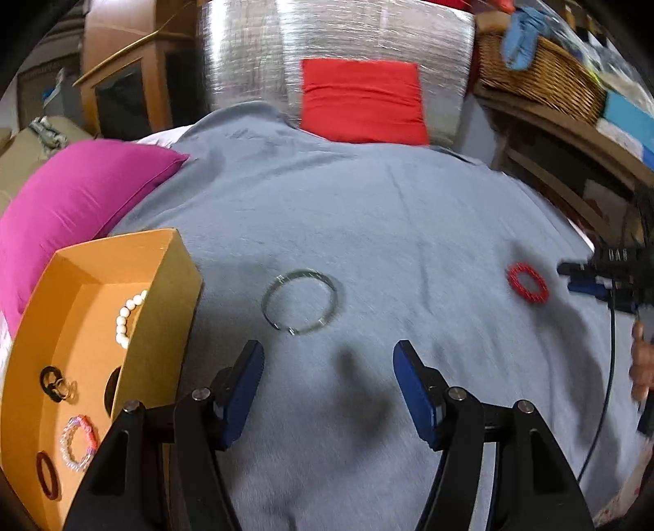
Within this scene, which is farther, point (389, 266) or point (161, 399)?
point (389, 266)

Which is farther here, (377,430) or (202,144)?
(202,144)

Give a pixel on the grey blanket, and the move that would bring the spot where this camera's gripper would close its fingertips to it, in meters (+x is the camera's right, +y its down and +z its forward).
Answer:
[388, 229], offset (0.070, -0.092, 0.143)

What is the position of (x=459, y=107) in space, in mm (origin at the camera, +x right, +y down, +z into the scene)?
(516, -675, 702)

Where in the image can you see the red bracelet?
(527, 283)

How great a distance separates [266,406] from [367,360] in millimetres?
77

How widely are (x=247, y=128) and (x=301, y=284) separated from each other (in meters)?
0.439

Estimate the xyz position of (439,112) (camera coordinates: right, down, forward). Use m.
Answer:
(0.434, -0.648, 0.737)

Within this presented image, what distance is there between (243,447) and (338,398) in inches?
2.78

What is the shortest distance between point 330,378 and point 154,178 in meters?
0.381

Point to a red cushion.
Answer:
(362, 100)

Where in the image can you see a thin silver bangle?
(301, 301)

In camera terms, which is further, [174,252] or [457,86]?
[457,86]

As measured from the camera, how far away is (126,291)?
19.3cm

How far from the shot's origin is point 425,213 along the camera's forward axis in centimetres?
30.3

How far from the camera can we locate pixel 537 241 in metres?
0.284

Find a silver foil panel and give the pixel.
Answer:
(339,53)

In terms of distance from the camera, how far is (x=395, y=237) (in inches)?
10.33

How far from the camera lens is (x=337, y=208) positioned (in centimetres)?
30.4

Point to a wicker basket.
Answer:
[540,78]

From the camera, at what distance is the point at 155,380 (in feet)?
0.395

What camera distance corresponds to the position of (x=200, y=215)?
0.301m

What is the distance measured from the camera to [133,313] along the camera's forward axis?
6.97 inches
